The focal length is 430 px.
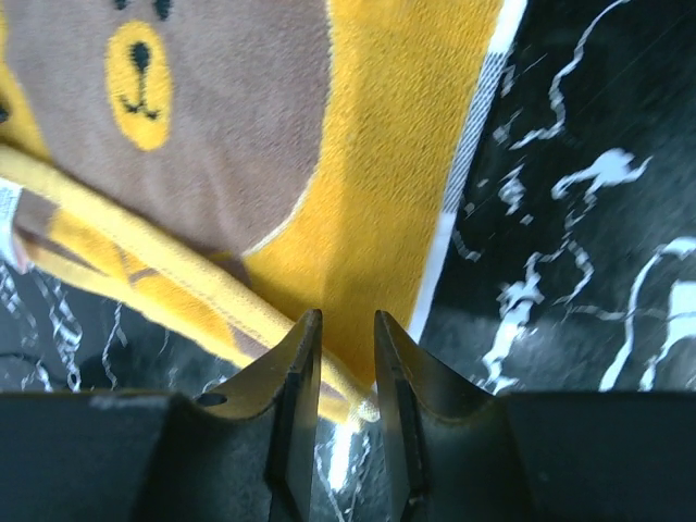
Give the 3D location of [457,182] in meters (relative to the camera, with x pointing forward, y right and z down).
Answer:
(0.136, 0.033, -0.027)

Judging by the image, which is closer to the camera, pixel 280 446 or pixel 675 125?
pixel 280 446

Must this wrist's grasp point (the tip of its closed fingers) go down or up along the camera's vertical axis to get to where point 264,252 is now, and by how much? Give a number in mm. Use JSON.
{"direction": "up", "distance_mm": 24}

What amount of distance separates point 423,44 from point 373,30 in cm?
1.6

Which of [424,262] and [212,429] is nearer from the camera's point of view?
[212,429]

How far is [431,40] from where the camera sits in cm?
12.2

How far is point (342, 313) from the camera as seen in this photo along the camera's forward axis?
0.547ft

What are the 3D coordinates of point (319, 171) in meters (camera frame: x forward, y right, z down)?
(0.148, -0.012, -0.033)

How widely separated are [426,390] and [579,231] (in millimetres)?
81

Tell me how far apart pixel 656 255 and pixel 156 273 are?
0.19 metres

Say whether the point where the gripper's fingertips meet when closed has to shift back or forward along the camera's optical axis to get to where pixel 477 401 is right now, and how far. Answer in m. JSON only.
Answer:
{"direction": "back", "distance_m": 0.078}

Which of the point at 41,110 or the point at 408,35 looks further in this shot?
the point at 41,110

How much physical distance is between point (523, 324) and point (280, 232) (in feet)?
0.31

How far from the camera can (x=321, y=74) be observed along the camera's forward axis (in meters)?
0.14

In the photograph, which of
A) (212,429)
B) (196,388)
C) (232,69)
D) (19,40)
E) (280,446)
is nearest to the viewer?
(212,429)

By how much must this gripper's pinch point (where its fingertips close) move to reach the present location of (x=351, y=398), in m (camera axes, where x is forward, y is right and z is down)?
(0.023, 0.002, 0.034)

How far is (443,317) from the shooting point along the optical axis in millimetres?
157

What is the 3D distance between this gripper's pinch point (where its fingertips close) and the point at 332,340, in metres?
0.03

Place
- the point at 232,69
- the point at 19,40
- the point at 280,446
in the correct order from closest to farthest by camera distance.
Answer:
the point at 280,446, the point at 232,69, the point at 19,40

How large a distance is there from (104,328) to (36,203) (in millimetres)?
82

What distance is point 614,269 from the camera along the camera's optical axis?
12.8 centimetres

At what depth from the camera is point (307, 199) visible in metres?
0.15

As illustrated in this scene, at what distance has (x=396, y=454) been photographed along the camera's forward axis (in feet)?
0.30

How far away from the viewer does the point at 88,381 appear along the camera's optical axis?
0.923 ft

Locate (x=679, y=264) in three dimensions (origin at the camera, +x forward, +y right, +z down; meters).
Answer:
(0.121, 0.094, 0.000)

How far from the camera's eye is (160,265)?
183 millimetres

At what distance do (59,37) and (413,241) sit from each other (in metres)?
0.16
